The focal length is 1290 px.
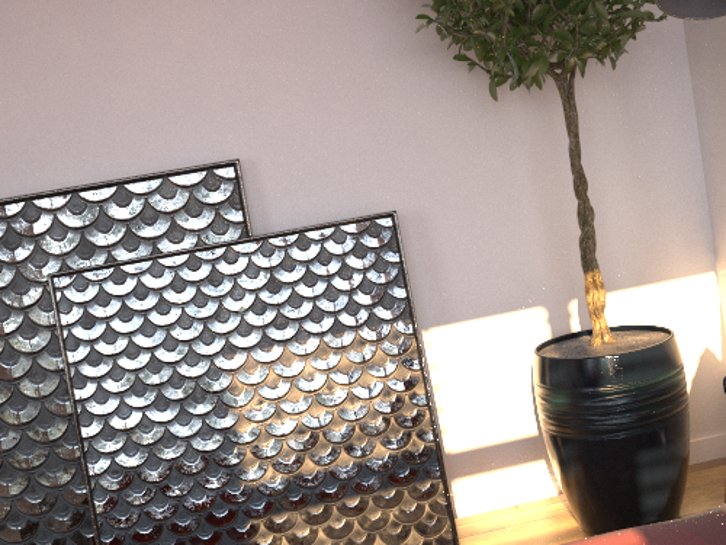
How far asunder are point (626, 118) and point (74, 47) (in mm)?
1734

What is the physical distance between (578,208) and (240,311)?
1.02 meters

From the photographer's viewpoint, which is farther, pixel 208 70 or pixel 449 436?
pixel 449 436

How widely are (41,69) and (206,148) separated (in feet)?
1.74

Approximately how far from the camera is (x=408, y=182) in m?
3.99

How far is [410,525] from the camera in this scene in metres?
3.80

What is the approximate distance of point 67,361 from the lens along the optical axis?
364cm

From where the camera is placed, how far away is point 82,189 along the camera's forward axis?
12.2 ft

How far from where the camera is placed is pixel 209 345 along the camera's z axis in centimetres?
371

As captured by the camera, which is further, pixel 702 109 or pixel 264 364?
pixel 702 109

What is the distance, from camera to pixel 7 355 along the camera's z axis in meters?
3.69

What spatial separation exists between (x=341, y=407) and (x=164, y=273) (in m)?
0.65

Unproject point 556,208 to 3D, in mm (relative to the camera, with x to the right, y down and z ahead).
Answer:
(618, -204, 4090)

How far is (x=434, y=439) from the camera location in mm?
3821

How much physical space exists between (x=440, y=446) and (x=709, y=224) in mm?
1188

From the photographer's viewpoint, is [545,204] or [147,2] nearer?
[147,2]

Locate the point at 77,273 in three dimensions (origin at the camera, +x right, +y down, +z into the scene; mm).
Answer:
(-810, 4, 3655)

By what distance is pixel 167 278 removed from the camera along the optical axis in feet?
12.1

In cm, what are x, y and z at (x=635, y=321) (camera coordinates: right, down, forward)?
(88, 16, 418)

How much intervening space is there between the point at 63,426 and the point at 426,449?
106cm

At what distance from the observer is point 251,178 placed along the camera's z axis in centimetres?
389
